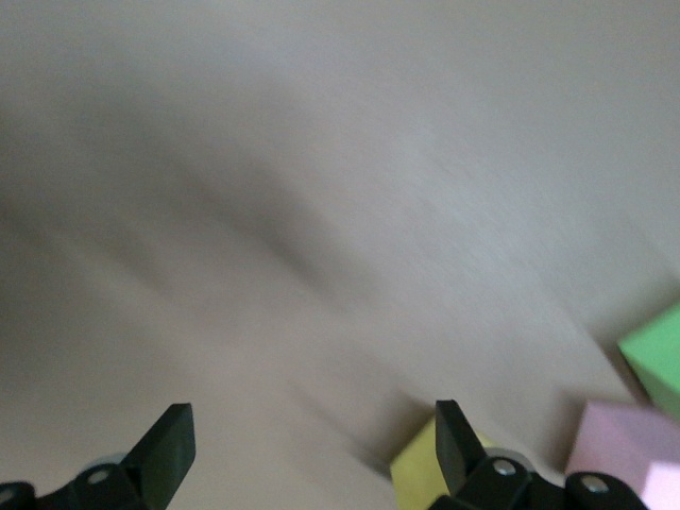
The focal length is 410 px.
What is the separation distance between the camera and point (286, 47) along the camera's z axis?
21.8 cm

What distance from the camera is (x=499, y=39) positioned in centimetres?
21.9

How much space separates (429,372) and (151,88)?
0.237 meters

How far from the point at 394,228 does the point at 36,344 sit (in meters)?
0.237

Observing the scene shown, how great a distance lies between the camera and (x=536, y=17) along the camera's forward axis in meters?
0.217

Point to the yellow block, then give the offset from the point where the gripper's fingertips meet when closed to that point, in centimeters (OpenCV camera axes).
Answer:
(413,476), offset (5.6, 8.0, 9.6)

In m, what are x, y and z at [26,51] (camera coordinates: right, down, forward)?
(-0.165, -0.107, 0.212)

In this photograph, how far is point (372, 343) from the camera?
0.864 feet

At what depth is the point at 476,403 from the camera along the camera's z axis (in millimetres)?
277

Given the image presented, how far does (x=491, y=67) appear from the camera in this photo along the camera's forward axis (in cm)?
22.3

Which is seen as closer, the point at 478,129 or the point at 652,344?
the point at 478,129

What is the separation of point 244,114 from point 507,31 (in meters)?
0.148

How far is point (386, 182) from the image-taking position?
0.778ft

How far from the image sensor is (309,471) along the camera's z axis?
0.944ft

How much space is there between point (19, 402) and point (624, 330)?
40.0cm

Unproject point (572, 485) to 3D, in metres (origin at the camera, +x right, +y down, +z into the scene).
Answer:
(0.054, 0.054, 0.096)

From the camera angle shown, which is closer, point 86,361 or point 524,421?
point 86,361

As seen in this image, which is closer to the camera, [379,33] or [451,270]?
[379,33]
